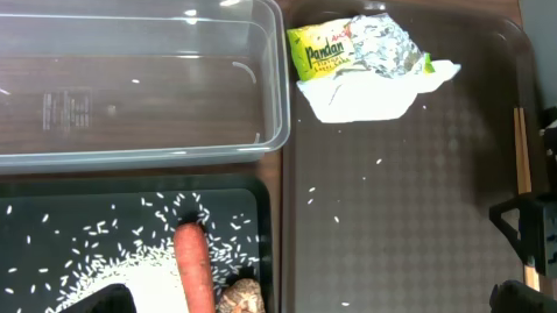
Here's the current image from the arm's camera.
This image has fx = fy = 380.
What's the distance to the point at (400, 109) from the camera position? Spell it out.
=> forty centimetres
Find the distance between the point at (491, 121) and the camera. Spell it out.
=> forty-two centimetres
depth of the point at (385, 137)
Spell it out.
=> forty centimetres
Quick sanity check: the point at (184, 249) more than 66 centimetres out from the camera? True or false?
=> false
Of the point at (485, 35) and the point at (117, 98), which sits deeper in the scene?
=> the point at (485, 35)
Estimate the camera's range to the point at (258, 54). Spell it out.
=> thirty-eight centimetres
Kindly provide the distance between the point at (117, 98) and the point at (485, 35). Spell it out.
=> forty-two centimetres
